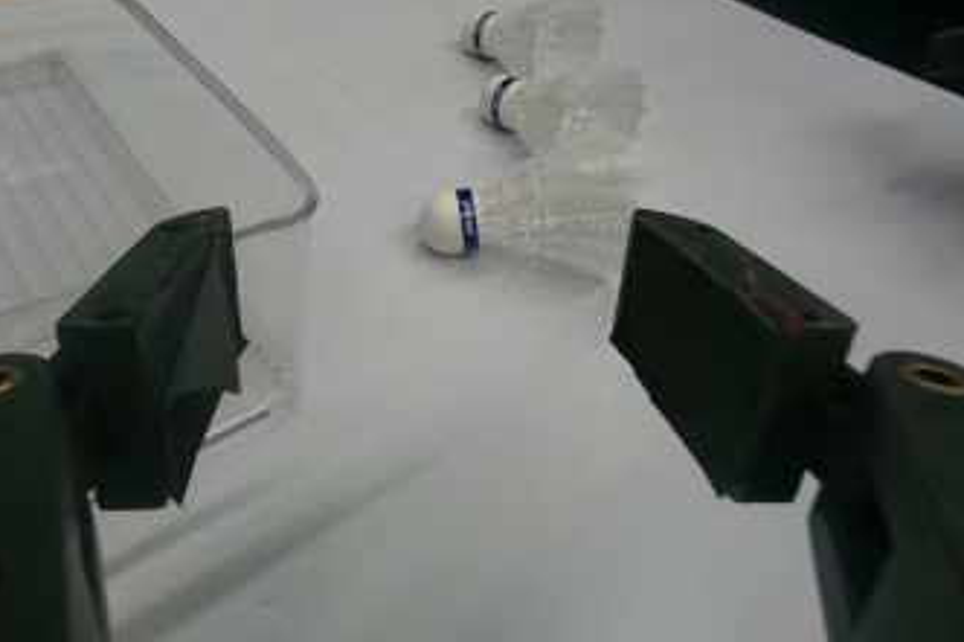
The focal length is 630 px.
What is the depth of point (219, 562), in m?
0.163
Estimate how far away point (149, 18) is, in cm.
20.5
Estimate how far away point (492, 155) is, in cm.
31.9
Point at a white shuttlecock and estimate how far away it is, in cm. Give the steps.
Location: (541, 39)
Endpoints: (474, 54), (599, 26)
Apparent size = √((599 - 474)² + (54 - 26)²) = 128 px
Real size ≈ 7.3 cm
Depth = focal length · real size / apparent size = 630 · 7.3 / 128 = 35.9 cm
